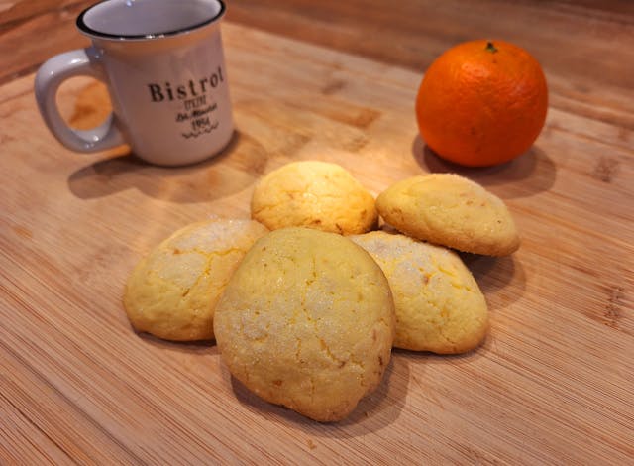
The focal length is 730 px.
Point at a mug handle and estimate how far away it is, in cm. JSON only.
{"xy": [52, 110], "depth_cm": 33.4}
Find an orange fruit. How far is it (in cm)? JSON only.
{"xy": [481, 103], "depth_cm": 32.0}
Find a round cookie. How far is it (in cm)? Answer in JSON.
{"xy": [307, 321], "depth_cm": 24.4}
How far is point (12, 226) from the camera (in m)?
0.326
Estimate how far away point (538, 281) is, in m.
0.293
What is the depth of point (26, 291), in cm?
29.6
